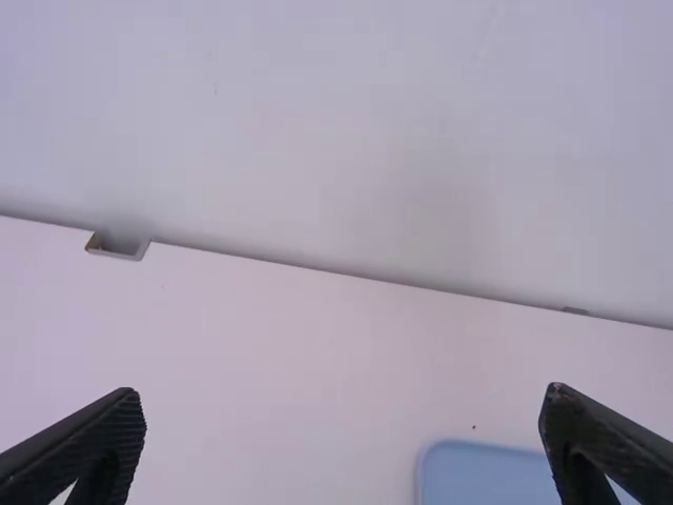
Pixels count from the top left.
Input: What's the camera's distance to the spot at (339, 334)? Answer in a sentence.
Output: In this image, the depth of the spot at (339, 334) is roughly 17.8 in.
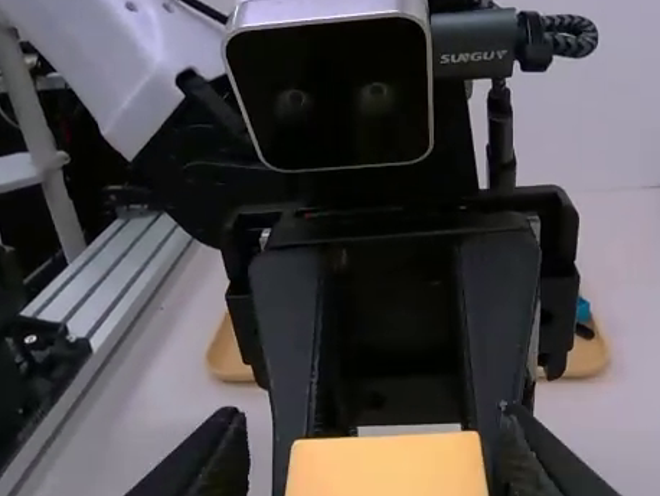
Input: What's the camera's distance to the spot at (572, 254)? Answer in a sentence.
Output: In this image, the depth of the spot at (572, 254) is roughly 6.2 in.
